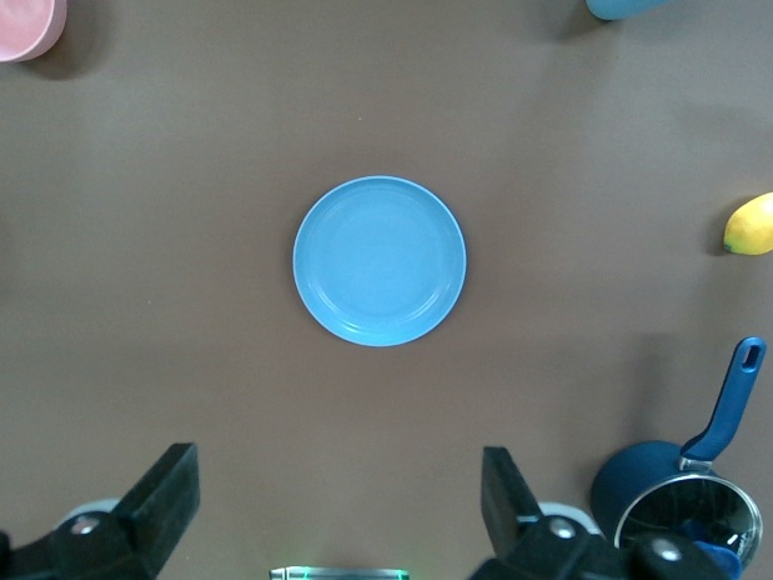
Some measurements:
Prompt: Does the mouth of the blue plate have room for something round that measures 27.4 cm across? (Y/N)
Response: N.

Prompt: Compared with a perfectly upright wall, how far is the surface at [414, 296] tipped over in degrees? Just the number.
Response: 87

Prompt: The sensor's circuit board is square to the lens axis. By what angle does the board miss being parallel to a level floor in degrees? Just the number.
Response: 13

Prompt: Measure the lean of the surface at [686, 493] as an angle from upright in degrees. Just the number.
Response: 83

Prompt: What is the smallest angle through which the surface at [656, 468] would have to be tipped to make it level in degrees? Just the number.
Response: 85

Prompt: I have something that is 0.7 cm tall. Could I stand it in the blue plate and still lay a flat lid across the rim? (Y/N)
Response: Y.

